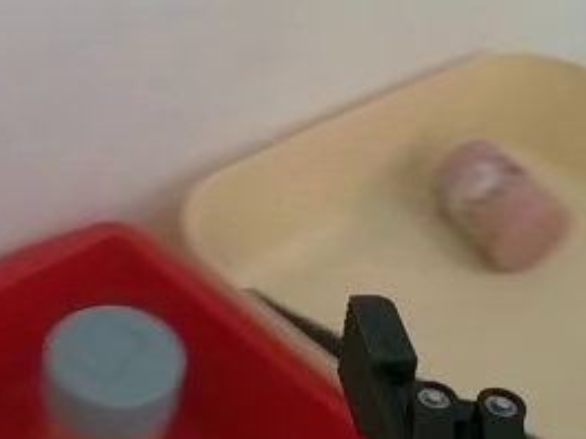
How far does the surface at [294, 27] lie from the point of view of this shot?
About 453 mm
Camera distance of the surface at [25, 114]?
About 339 mm
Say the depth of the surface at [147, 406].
About 303 mm
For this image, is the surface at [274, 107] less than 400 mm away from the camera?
No
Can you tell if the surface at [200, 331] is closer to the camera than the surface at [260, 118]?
Yes
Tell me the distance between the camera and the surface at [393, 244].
About 576 mm
